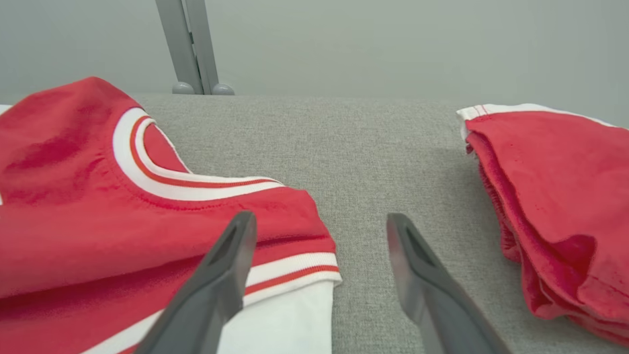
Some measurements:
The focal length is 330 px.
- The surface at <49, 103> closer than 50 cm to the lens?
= Yes
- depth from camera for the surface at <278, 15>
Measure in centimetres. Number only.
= 55.4
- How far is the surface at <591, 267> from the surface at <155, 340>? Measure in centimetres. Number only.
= 15.0
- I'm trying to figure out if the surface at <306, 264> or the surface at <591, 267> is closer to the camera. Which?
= surface at <591, 267>
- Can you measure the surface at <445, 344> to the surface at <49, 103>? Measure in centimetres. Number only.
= 24.2
